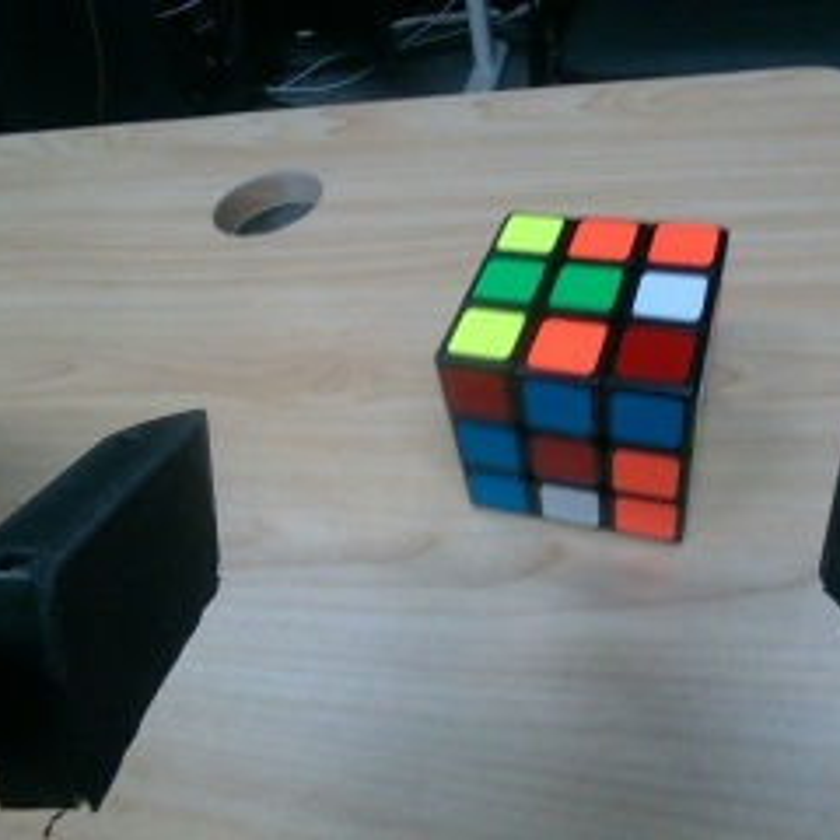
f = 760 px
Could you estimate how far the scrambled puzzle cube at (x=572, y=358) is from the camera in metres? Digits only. 0.158
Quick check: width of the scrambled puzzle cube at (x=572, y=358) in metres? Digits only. 0.054
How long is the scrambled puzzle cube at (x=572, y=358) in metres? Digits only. 0.075
